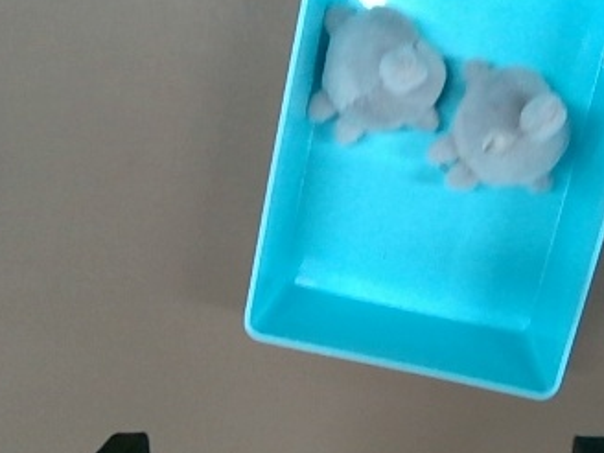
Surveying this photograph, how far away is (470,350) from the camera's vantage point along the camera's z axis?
0.569m

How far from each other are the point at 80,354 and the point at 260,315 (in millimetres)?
216

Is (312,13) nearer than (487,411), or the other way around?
(312,13)

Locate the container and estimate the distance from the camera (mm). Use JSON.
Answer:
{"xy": [411, 291], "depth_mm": 621}

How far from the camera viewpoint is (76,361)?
68.8 cm

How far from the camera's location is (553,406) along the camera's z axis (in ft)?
2.059

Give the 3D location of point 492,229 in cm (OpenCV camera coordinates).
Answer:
(16.3, 0.2, 59.6)

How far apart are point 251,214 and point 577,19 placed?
31.5 centimetres

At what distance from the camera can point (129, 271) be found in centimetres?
65.7

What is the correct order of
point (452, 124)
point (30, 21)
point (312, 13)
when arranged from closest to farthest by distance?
point (312, 13), point (452, 124), point (30, 21)

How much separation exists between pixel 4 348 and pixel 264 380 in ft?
0.783

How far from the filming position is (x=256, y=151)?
2.006 feet

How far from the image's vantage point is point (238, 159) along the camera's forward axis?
615 millimetres

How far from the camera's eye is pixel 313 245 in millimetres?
625

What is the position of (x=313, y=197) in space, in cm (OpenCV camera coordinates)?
(1.2, -2.4, 61.4)

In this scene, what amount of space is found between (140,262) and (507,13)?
14.87 inches

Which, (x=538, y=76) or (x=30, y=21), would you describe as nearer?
(x=538, y=76)

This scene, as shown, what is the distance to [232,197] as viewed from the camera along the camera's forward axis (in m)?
0.625
